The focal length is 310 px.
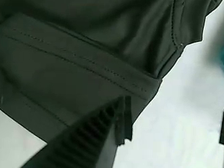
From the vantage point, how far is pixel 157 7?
0.772ft

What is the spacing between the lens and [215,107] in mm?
259

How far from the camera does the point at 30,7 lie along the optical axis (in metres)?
0.238

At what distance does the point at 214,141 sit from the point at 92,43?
134mm

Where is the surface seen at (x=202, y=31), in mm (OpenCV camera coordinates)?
(73, -42, 239)

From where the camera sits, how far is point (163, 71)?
0.247 m

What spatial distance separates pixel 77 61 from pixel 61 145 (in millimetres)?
148

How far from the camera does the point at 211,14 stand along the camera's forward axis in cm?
23.9

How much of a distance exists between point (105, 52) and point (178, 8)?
0.067 meters

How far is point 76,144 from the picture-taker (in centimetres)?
10.4

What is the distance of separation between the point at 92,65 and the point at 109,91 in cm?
2.5

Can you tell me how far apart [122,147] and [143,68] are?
2.80 inches

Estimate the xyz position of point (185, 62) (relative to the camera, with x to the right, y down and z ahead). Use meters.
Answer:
(0.060, -0.017, 0.248)

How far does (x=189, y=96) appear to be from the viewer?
256mm

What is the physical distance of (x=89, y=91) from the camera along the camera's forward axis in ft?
0.827

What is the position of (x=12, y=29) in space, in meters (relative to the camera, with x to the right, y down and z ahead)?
(-0.077, -0.042, 0.241)

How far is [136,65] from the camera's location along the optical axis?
0.808 feet

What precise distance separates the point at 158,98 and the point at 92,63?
0.061 metres
